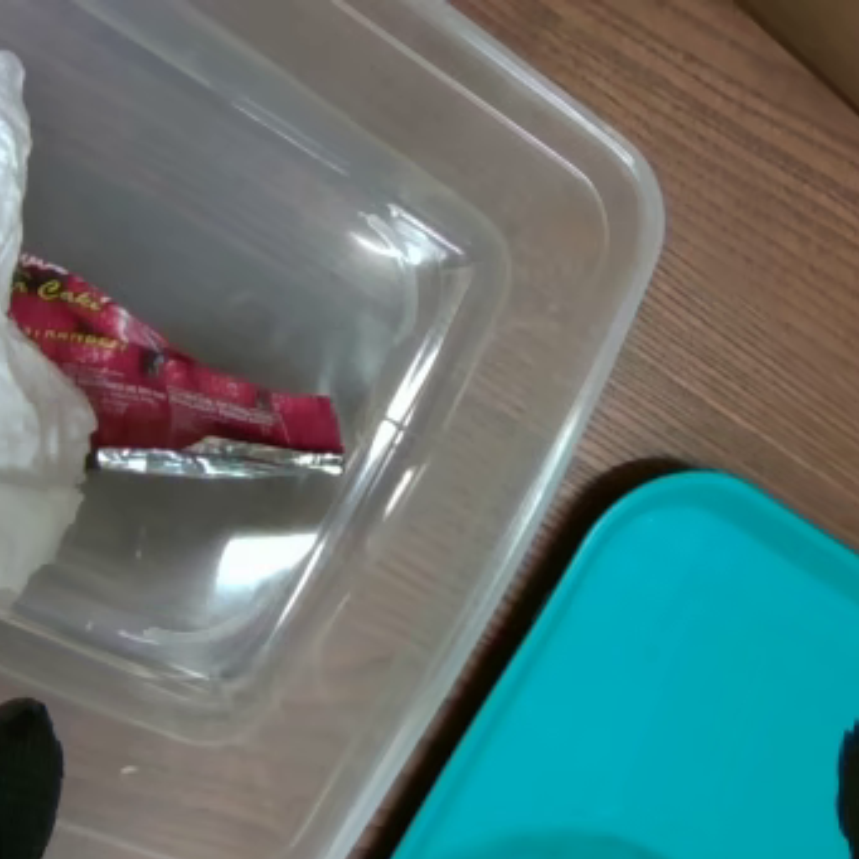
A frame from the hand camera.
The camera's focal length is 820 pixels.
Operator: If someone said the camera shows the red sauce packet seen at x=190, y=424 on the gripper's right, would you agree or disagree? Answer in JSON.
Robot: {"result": "disagree"}
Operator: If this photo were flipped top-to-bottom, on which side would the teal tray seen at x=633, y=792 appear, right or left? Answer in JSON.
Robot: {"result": "right"}
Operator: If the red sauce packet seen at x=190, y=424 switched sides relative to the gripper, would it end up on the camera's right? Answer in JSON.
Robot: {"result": "yes"}
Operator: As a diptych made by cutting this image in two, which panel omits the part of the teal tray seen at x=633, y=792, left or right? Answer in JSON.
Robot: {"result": "left"}
